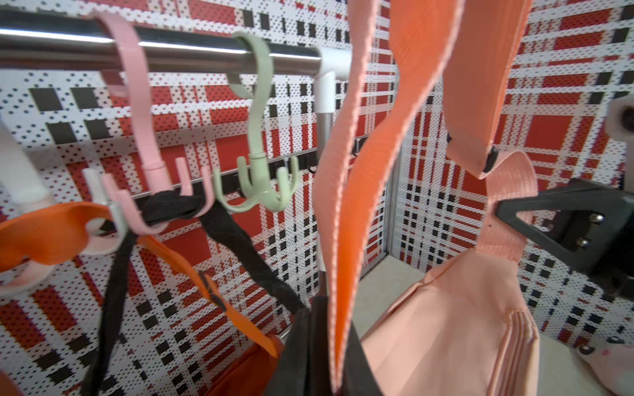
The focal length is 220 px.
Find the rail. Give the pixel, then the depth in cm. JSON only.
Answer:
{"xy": [192, 51], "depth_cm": 13.8}

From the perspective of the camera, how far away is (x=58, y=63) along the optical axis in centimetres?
10.5

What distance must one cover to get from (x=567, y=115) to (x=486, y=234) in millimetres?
507

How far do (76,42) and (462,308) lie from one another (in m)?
0.320

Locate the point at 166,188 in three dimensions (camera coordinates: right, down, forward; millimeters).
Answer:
(-103, -5, 149)

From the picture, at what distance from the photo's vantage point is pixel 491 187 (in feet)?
0.716

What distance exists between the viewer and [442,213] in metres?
0.754

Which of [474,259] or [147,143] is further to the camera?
[474,259]

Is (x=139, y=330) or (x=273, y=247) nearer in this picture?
(x=139, y=330)

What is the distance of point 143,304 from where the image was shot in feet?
1.232

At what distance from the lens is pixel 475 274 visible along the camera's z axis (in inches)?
8.72

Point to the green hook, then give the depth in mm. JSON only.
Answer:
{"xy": [257, 137], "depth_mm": 193}

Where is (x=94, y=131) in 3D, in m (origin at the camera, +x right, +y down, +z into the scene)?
(-0.279, -0.074, 0.274)

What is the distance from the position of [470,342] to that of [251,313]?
0.512 metres

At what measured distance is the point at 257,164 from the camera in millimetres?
197

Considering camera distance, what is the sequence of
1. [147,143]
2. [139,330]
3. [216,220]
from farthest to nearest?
[139,330] → [216,220] → [147,143]

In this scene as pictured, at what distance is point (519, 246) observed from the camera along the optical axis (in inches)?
8.46

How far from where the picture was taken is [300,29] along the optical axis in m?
0.432

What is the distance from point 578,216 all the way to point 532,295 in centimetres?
64.1
